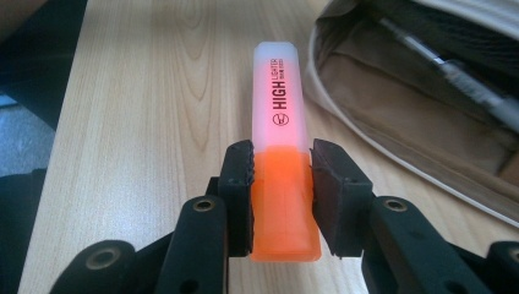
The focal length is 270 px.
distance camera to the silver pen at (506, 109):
14.5 cm
